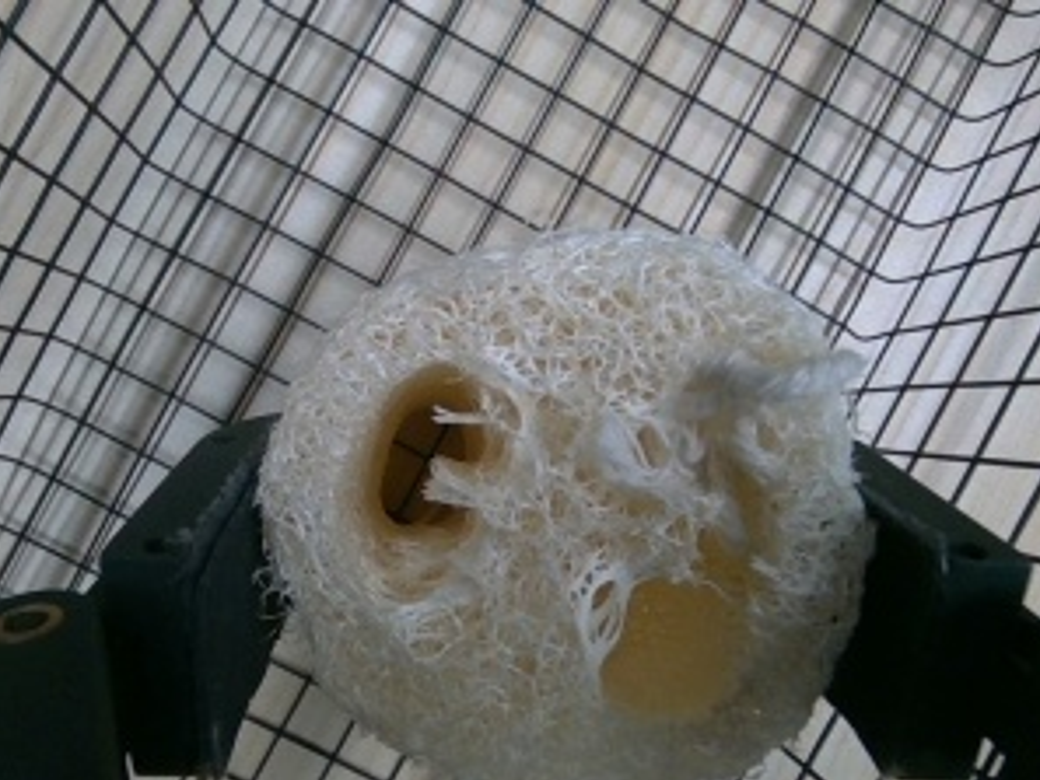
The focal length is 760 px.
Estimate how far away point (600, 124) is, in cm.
15.8
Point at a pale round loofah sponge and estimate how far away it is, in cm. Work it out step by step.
Pixel: (572, 589)
Opposite edges: (272, 547), (854, 488)
Size in pixels = √((854 - 272)² + (547 - 488)²) = 585 px
Physical size ≈ 5.9 cm
Depth = focal length · physical size / size in pixels = 760 · 5.9 / 585 = 7.7 cm
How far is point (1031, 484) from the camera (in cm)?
16.7
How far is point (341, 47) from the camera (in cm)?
15.4
